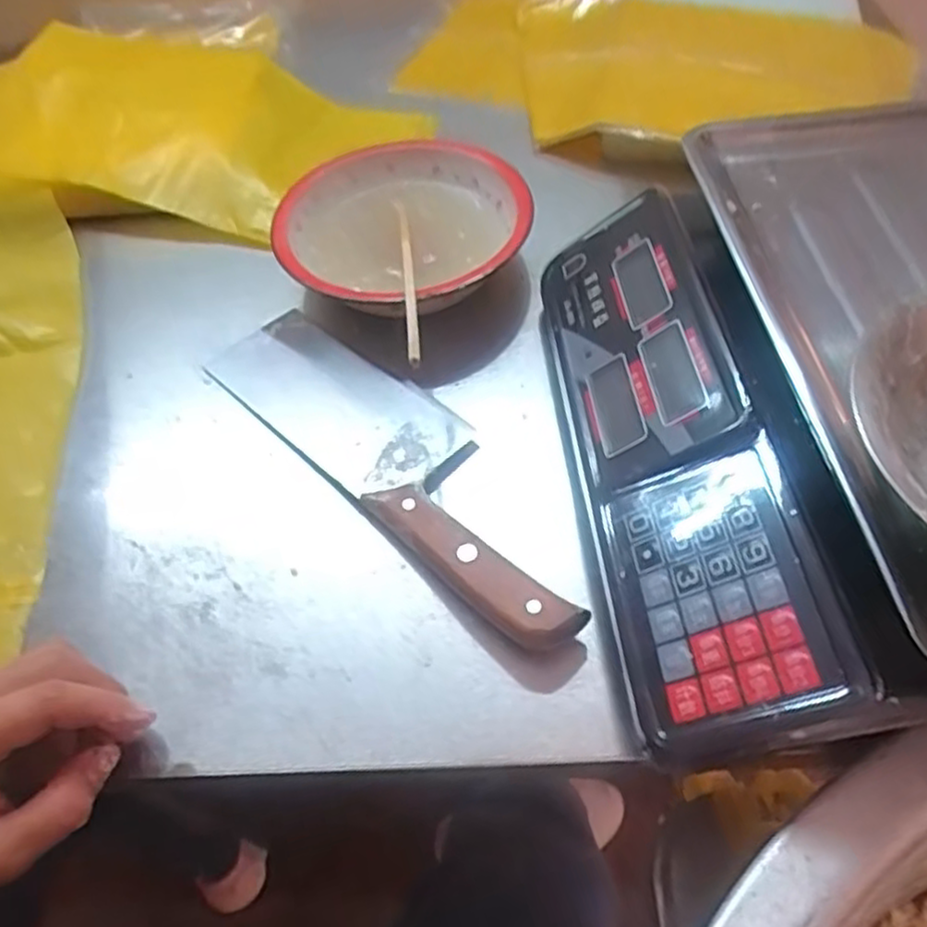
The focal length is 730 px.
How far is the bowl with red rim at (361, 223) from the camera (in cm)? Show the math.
Edge pixels: (272, 251), (533, 203)
True size ≈ 18.5 cm
Size in pixels = sqrt((533 - 272)^2 + (251 - 203)^2) = 265 px
Depth = focal length * true size / size in pixels = 730 * 18.5 / 265 = 51.0 cm
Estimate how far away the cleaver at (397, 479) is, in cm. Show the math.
Edge pixels: (255, 330), (587, 625)
True size ≈ 26.3 cm
Size in pixels = sqrt((587 - 255)^2 + (625 - 330)^2) = 444 px
Depth = focal length * true size / size in pixels = 730 * 26.3 / 444 = 43.2 cm
